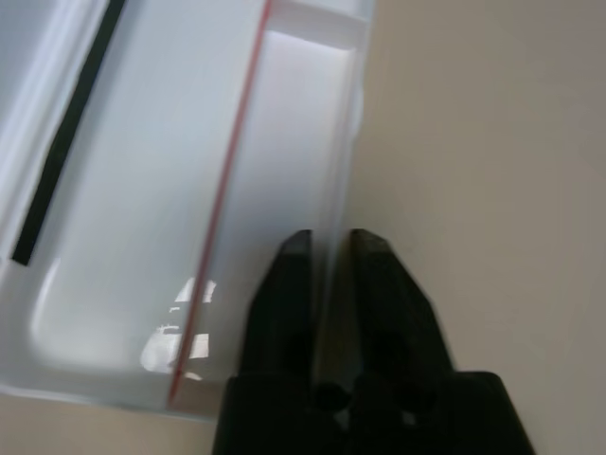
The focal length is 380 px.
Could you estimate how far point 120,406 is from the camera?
4.56 inches

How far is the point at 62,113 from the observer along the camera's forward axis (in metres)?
0.129

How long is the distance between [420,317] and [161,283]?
80mm

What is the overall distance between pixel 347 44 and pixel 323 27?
0.011 meters

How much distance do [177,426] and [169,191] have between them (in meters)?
0.074

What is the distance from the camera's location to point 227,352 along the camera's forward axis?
0.376ft

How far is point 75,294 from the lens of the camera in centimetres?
11.7

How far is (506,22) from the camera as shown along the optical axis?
0.139 m

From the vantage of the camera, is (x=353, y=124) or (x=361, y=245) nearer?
(x=361, y=245)

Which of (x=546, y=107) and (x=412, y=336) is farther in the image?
(x=546, y=107)

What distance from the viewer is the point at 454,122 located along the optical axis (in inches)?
5.17

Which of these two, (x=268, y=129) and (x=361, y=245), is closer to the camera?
(x=361, y=245)

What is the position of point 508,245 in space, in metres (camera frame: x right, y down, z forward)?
(0.063, 0.005, 0.115)

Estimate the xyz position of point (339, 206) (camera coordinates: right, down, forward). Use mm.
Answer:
(12, -7, 124)

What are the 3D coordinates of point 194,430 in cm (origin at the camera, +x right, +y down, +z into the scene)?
(-3.3, 6.2, 11.3)

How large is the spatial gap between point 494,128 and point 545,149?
17 mm

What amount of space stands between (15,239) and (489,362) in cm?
14.8

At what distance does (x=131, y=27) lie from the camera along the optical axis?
0.138m

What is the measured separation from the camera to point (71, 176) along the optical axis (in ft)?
0.407

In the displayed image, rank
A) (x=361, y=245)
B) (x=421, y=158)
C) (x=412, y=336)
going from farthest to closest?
(x=421, y=158) > (x=361, y=245) > (x=412, y=336)

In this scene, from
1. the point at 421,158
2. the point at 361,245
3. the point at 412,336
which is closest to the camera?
the point at 412,336

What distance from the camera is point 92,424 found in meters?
0.118

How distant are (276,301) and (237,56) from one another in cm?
9.9
